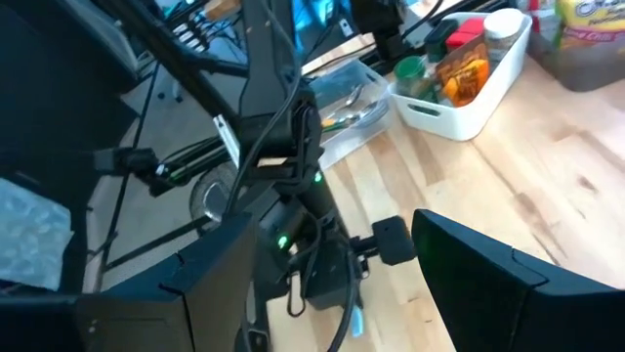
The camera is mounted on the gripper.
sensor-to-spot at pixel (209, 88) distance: 2ft
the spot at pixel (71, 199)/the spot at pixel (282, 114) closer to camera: the spot at pixel (282, 114)
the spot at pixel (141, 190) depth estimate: 8ft
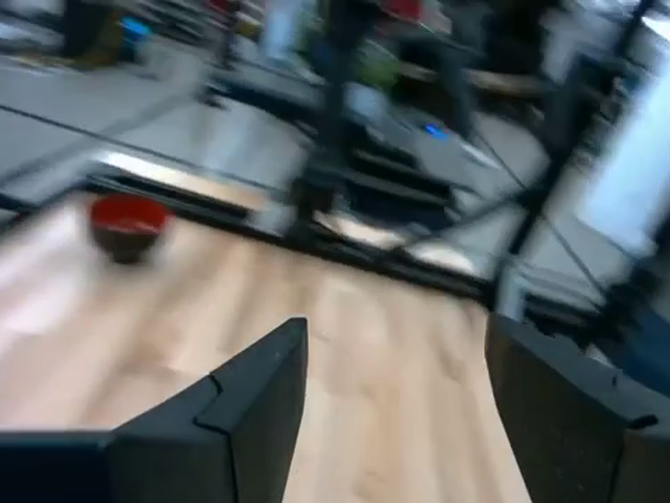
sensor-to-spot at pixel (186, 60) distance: 17ft
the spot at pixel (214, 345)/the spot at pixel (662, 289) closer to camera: the spot at pixel (214, 345)
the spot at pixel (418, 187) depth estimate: 4ft
